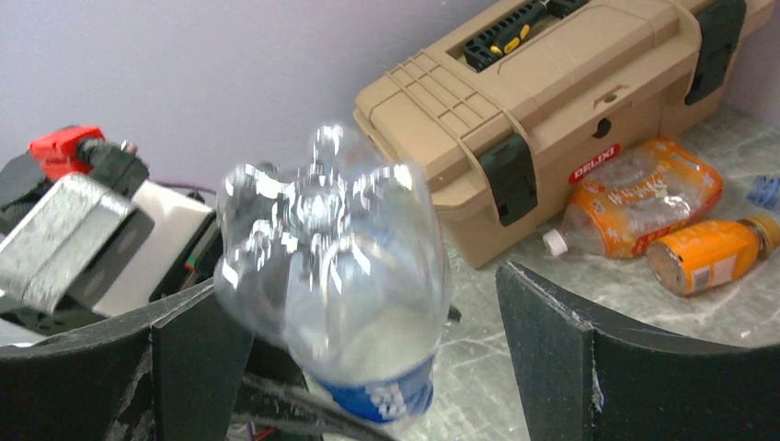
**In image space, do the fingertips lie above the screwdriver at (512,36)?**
No.

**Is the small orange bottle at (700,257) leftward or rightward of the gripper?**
Right.

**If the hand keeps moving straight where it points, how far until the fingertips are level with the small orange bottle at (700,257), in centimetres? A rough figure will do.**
15 cm from the fingertips.

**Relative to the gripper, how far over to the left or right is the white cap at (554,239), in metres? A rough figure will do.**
Maybe 0.20 m right.

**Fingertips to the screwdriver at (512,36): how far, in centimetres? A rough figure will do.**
Looks like 42 cm.

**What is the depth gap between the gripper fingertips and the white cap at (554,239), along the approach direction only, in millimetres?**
214 mm in the pointing direction.

